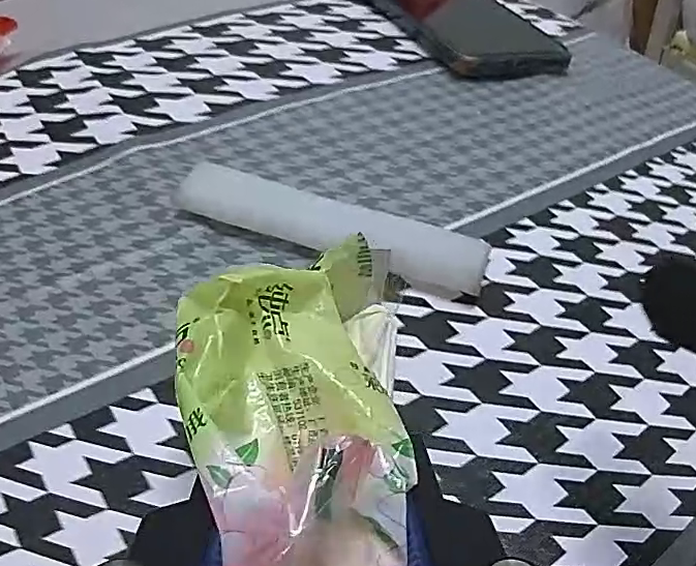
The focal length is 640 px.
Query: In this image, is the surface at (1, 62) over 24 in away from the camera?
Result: nope
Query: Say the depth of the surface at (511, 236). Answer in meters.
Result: 0.223 m
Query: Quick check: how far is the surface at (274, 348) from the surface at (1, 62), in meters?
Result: 0.313 m
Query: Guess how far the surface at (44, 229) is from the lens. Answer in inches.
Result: 8.4 in
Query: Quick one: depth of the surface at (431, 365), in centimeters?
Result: 17.9 cm
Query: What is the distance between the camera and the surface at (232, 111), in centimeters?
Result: 27.8 cm
